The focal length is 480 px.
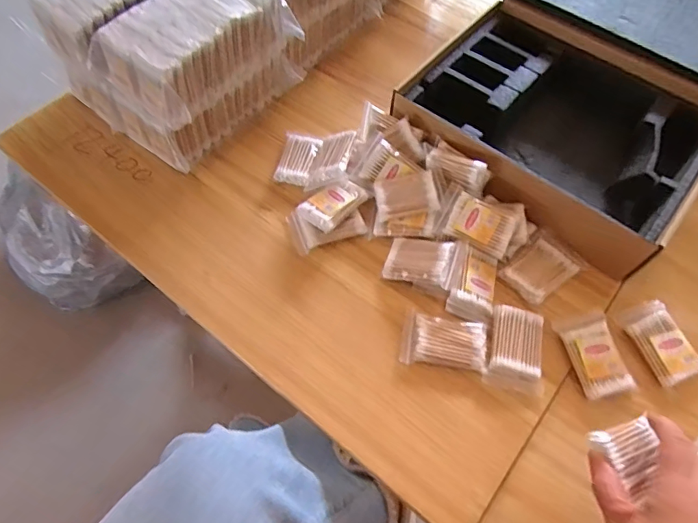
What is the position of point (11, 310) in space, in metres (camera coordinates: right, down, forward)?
(-0.871, 0.126, 1.227)

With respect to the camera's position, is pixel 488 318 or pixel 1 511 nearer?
pixel 488 318

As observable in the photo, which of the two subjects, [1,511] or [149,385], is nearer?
[149,385]

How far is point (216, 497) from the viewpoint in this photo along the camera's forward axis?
0.367 m

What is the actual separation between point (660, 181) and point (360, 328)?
401 millimetres

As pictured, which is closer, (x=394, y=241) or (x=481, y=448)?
(x=481, y=448)

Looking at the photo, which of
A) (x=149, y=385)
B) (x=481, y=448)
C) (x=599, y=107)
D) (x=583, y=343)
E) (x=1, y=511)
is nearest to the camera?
(x=481, y=448)

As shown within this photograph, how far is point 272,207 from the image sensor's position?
616 millimetres

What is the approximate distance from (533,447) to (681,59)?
545mm

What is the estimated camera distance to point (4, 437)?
130.6 cm

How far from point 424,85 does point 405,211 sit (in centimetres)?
19.3

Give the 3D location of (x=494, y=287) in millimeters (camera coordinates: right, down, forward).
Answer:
(173, 31, 568)

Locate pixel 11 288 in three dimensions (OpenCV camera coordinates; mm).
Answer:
(-855, 69, 1205)

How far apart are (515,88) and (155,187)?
0.503 meters

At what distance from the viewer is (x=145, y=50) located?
0.531 m

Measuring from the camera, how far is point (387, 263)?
1.842 ft

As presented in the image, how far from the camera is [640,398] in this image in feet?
1.692

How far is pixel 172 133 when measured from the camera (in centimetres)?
59.2

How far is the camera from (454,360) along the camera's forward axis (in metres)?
0.511

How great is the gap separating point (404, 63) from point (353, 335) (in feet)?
1.634

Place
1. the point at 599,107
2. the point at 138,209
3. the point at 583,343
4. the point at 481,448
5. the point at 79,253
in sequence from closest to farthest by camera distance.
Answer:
the point at 481,448
the point at 583,343
the point at 138,209
the point at 599,107
the point at 79,253

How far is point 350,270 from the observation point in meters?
0.579

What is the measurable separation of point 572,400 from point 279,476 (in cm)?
31.7
